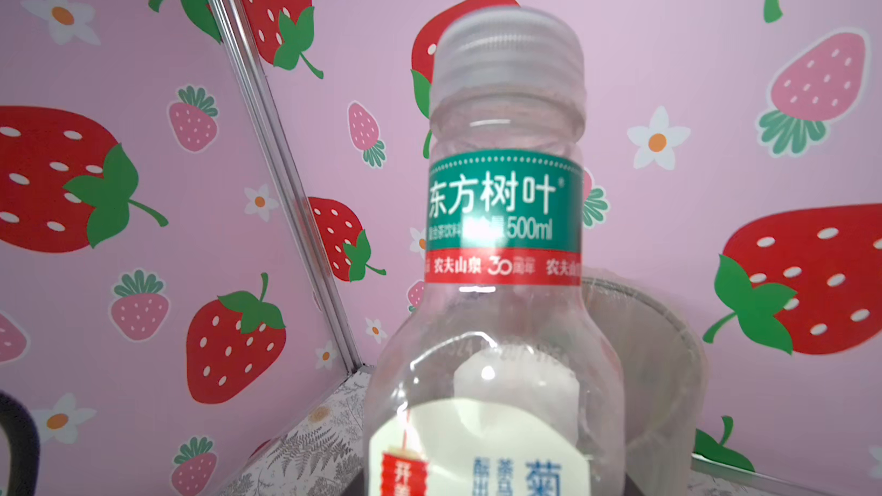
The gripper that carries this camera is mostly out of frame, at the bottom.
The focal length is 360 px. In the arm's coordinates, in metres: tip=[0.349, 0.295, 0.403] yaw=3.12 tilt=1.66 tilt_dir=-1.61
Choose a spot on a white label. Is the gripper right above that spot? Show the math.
White label: at (477, 478)
Where the gripper would land: (487, 487)
Gap right in the picture ≈ 0.002 m
Gap up in the picture ≈ -0.023 m, after correcting for the viewing angle (in raw pixels, the point is above the landing spot)
Picture right, in the arm's axes = (cos(yaw), sin(yaw)) = (cos(3.12), sin(3.12)) = (-1.000, 0.022)
Picture up, in the arm's axes = (-sin(yaw), cos(yaw)) = (-0.022, -1.000)
Move = gap right × picture right + gap up × picture up = 0.002 × (-1.000, 0.022) + (-0.023) × (-0.022, -1.000) = (-0.001, 0.023) m
Goal = tip + move = (0.349, 0.295) + (-0.001, 0.023) = (0.348, 0.318) m
Distance to move = √((-0.001)² + 0.023²) = 0.023 m
Lined up (within 0.02 m)? 0.023 ≥ 0.02, so no
